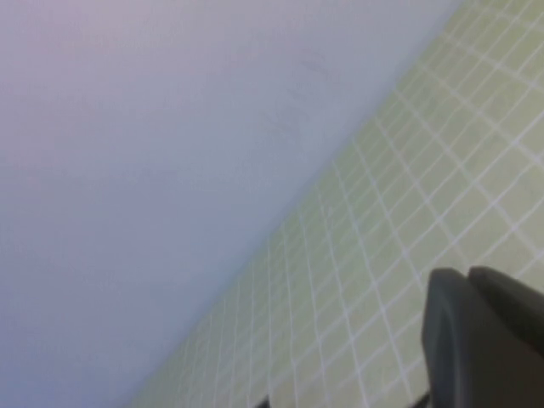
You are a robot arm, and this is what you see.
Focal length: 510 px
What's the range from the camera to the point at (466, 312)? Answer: About 9.3 centimeters.
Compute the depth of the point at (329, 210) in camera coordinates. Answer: Somewhere near 72.5 centimeters.
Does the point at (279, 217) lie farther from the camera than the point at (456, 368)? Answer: Yes.
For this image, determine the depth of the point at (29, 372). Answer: The depth is 101.0 centimeters.
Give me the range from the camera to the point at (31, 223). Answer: Around 82.3 centimeters.
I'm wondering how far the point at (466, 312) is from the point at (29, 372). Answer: Somewhere around 108.5 centimeters.
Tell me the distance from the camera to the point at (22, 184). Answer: Depth: 78.2 centimeters.
